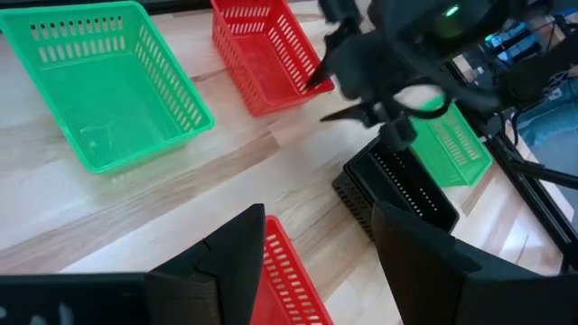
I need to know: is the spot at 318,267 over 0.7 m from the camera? no
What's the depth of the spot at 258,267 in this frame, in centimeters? Approximately 9.1 cm.
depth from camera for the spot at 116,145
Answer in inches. I'd estimate 11.3 in.
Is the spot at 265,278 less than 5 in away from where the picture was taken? no
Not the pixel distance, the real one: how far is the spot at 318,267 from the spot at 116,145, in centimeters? About 25.3 cm.
